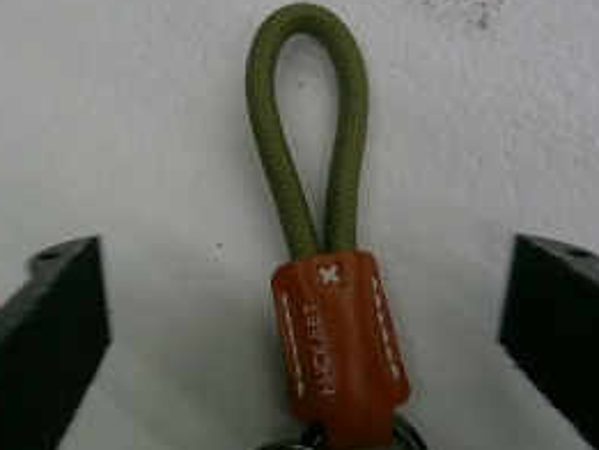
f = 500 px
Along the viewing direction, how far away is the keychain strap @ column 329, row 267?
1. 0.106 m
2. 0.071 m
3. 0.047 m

1. 0.106 m

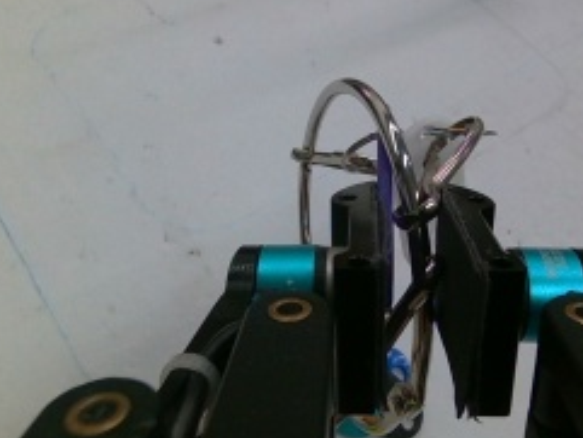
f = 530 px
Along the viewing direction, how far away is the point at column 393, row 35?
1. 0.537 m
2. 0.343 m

2. 0.343 m

